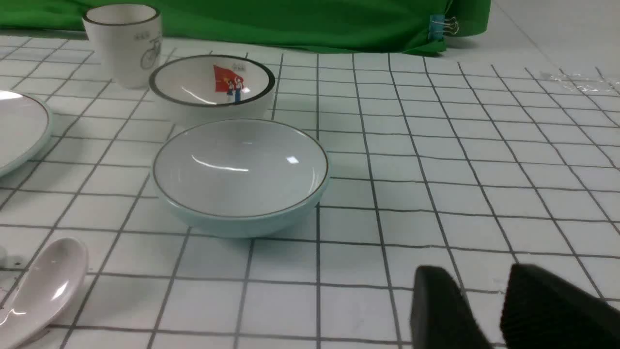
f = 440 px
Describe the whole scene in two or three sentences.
Several pieces of tableware, including bowls, a cup and a spoon, sit on a white surface with a dark grid of lines. A green cloth runs along the back, held by a clip. Dark gripper fingers show at the bottom right.

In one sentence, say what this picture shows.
The picture shows bowls, a cup and a spoon on a white tiled surface, with a robot gripper's dark fingers at the lower edge.

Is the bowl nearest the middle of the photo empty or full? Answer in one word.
Empty

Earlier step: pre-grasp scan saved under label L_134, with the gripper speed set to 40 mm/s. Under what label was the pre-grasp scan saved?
The pre-grasp scan was saved under label L_134.

please estimate depth for the bowl at pixel column 240, row 175
Reply in plain English.
Seen from the camera, the bowl at pixel column 240, row 175 lies at a depth of 383 mm.

What's the distance to the spoon at pixel column 44, row 286 from the camera position? Reply in plain English.
From where the picture was taken, the spoon at pixel column 44, row 286 is about 263 mm away.

